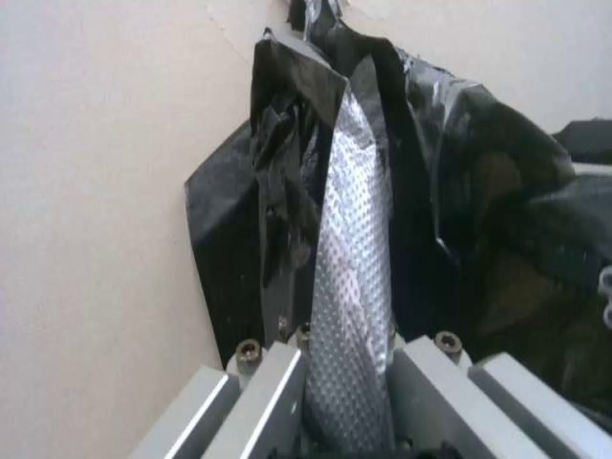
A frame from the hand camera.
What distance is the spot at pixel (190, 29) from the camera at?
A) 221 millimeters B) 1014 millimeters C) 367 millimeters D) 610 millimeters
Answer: A
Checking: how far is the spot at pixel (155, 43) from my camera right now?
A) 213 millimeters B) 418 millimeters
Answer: A
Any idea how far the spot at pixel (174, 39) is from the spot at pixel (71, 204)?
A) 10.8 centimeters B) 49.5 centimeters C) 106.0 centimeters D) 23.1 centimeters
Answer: A
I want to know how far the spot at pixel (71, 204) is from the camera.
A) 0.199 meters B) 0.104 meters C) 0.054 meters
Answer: A
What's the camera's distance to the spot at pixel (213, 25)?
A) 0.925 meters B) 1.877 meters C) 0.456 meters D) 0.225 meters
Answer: D
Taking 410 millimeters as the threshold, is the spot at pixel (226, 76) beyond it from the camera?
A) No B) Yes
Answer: A
